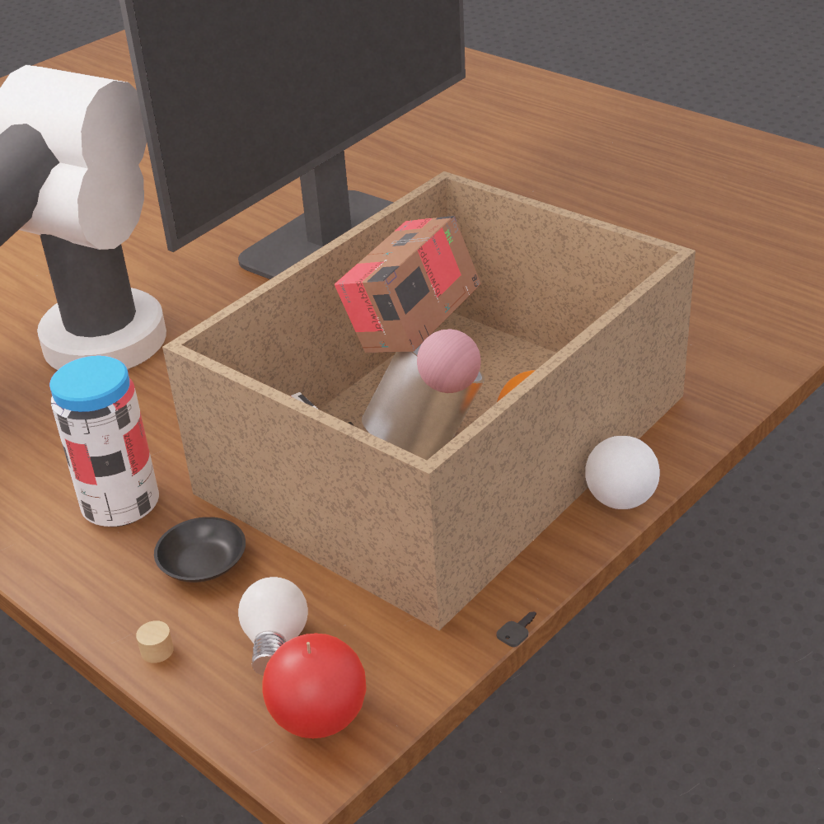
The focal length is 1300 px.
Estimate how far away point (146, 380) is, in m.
1.400
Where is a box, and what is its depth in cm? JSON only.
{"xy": [408, 285], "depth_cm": 117.4}
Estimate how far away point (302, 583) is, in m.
1.138
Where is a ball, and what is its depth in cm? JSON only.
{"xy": [448, 361], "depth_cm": 112.8}
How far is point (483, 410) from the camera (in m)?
1.317
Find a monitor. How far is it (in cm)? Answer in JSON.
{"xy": [278, 105], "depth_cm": 142.5}
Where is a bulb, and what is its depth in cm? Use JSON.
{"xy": [271, 617], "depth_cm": 104.3}
